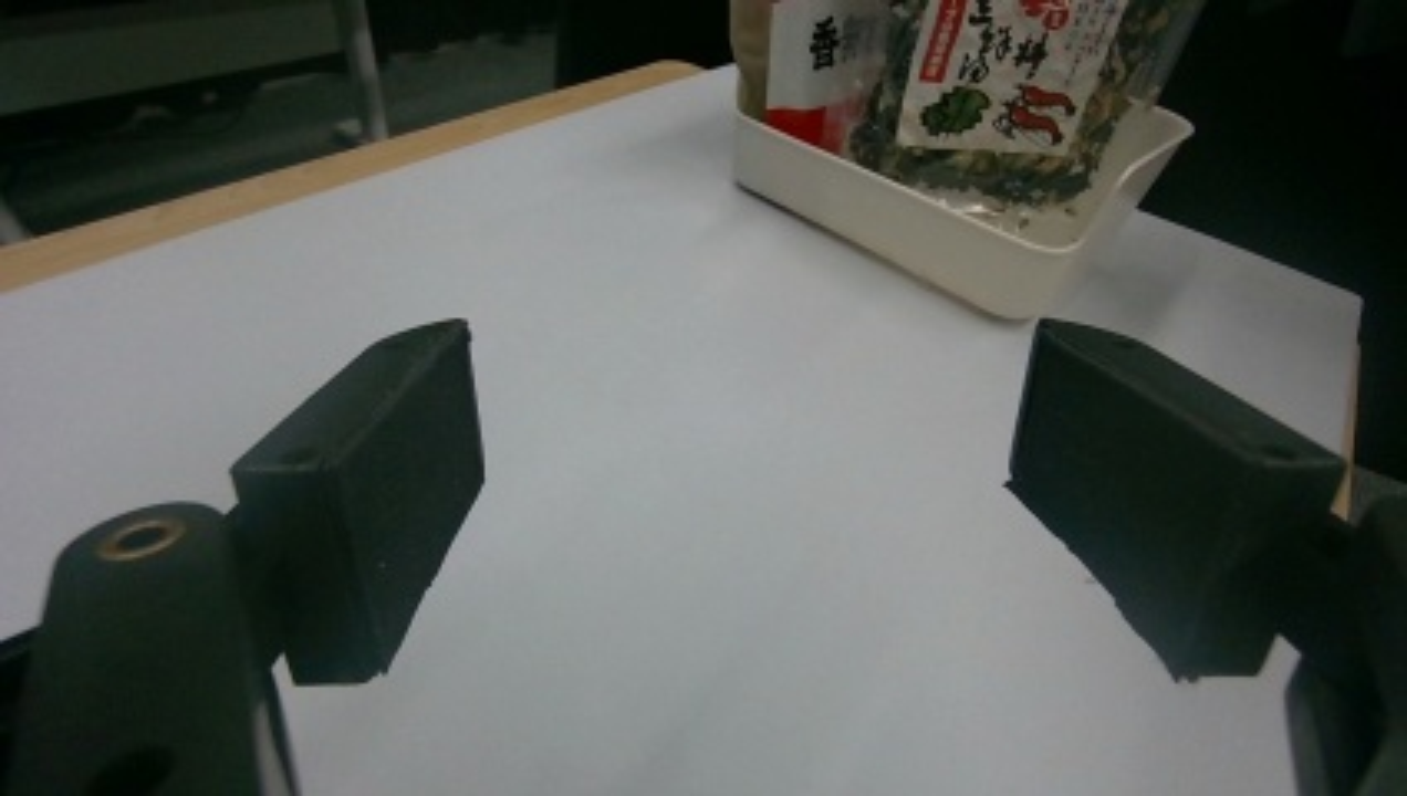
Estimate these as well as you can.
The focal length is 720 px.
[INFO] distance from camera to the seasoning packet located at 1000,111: 39 cm.
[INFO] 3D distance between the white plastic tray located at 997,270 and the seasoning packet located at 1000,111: 9 cm.
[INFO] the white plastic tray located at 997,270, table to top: 9 cm.
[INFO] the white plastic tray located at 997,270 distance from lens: 37 cm.
